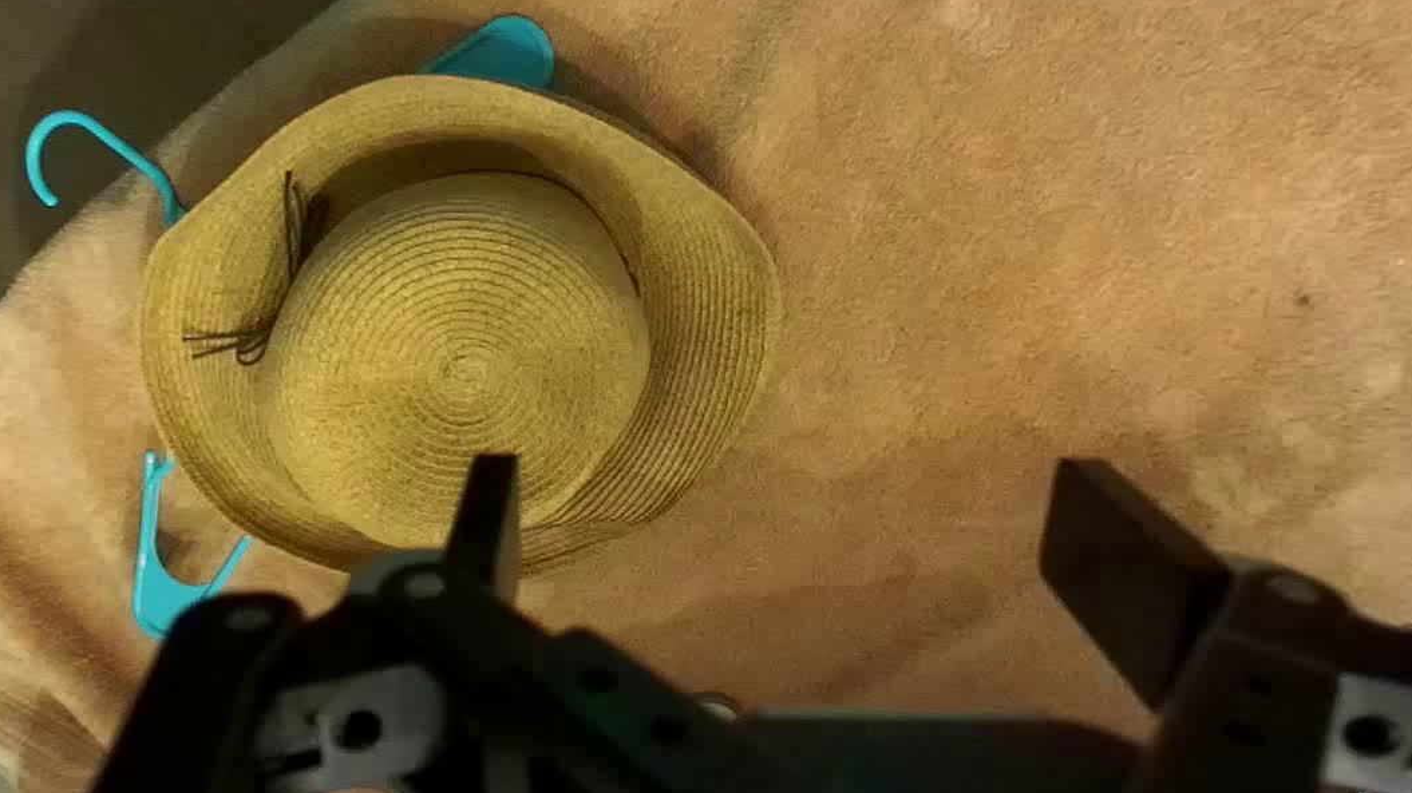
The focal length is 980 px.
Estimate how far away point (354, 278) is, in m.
0.409
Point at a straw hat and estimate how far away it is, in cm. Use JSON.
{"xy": [458, 284], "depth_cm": 41.3}
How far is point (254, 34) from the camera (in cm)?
130.8
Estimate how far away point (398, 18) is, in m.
0.502
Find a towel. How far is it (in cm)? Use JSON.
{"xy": [1059, 119], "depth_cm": 47.7}
